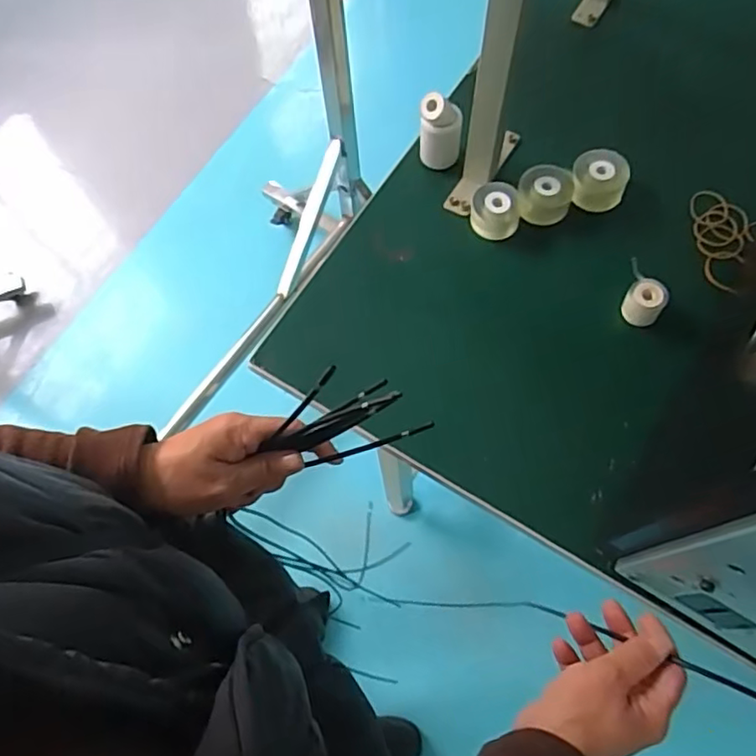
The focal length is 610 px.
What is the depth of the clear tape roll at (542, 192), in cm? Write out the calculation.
Opposite edges: (545, 164), (545, 226)
Actual span ≈ 6.6 cm
Span in pixels = 226 - 164 = 62 px
Distance = focal length * actual span / span in pixels = 610 * 6.6 / 62 = 64.9 cm
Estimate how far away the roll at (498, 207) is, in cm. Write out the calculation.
Opposite edges: (495, 181), (494, 241)
Actual span ≈ 6.3 cm
Span in pixels = sqrt((495 - 494)^2 + (241 - 181)^2) = 60 px
Distance = focal length * actual span / span in pixels = 610 * 6.3 / 60 = 64.0 cm
